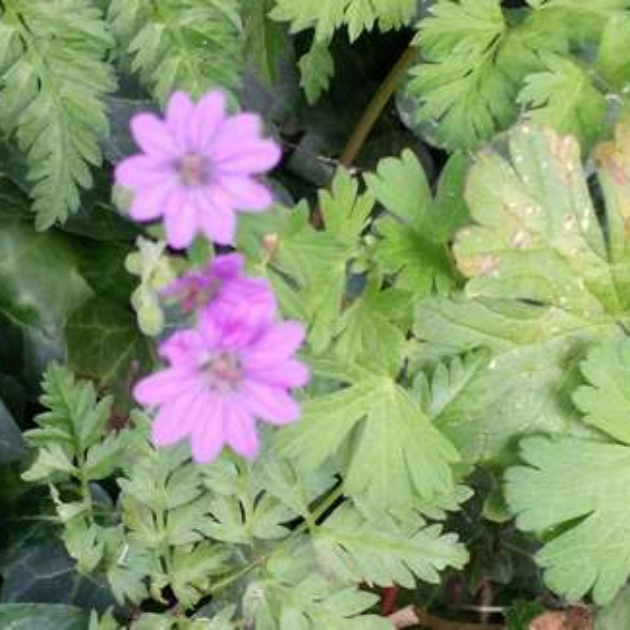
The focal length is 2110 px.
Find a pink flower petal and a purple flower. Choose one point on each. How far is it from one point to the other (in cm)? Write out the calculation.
Pink flower petal: pixel (207, 428), depth: about 23.9 cm
Purple flower: pixel (225, 385), depth: about 23.9 cm
Difference in the image plane: about 0.5 cm
Depth difference = 23.9 - 23.9 = 0.0 cm
Distance = sqrt(difference in the image plane^2 + depth difference^2) = sqrt(0.5^2 + 0.0^2) = 0.5 cm
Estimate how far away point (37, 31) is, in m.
0.29
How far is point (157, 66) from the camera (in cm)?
29.8
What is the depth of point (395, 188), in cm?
29.6
